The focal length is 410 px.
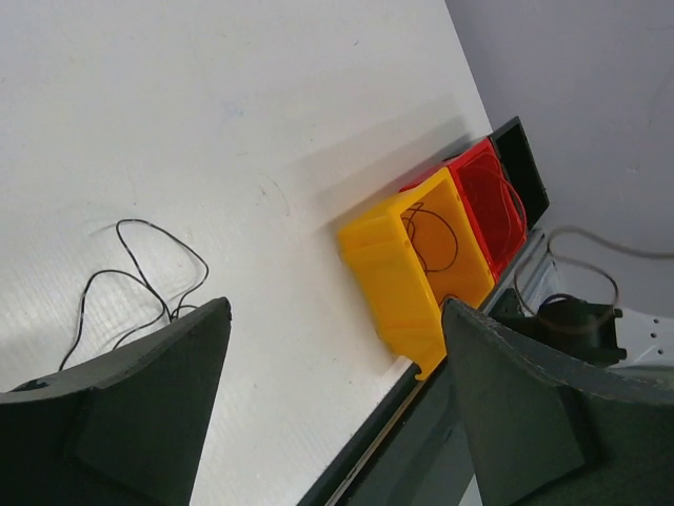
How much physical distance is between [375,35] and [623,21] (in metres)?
0.376

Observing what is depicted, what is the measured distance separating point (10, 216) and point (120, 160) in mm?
74

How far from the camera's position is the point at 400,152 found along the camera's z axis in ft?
1.657

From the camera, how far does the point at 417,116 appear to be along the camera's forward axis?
1.789 ft

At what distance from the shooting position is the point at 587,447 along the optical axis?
0.063m

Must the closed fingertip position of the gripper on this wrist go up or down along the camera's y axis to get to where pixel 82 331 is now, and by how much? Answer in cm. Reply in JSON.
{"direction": "down", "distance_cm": 2.6}

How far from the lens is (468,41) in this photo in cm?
71.7

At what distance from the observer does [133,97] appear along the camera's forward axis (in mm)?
291

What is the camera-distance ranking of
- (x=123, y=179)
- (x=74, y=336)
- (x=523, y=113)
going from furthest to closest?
1. (x=523, y=113)
2. (x=123, y=179)
3. (x=74, y=336)

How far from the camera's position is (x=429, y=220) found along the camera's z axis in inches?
17.84

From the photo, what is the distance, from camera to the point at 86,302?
0.250 metres

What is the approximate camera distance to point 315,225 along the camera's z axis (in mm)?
390

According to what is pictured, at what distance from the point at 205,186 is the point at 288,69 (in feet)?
0.524

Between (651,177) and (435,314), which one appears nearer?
(435,314)

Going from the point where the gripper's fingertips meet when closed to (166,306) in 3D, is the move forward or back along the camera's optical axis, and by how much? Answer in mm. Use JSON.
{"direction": "forward", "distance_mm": 133}

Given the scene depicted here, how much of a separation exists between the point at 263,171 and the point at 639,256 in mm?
680

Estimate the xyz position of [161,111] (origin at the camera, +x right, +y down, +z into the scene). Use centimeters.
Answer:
(-13.1, -10.9, 30.3)

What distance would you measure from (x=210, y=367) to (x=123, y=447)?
0.050 m

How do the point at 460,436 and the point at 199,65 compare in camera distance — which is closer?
the point at 199,65

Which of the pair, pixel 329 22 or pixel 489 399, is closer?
pixel 489 399

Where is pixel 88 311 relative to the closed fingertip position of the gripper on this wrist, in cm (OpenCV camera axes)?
(-15.1, 1.5, 10.1)

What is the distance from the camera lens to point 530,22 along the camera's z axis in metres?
0.652

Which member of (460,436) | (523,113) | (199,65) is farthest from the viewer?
(523,113)

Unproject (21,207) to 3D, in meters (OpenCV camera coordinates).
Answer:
(-0.183, -0.030, 0.235)

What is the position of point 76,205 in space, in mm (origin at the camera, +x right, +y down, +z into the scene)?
(-164, -34, 255)

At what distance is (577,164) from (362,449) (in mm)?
603

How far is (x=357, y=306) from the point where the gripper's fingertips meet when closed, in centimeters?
26.4
